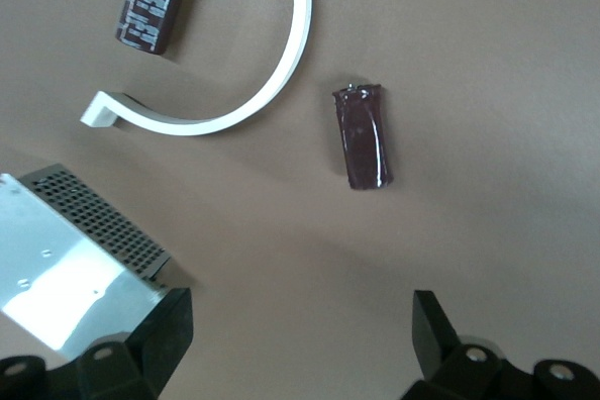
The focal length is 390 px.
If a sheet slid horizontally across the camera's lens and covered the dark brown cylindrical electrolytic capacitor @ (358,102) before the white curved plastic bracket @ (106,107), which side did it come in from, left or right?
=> right
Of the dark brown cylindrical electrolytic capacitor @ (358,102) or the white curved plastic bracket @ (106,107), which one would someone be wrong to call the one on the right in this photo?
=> the white curved plastic bracket
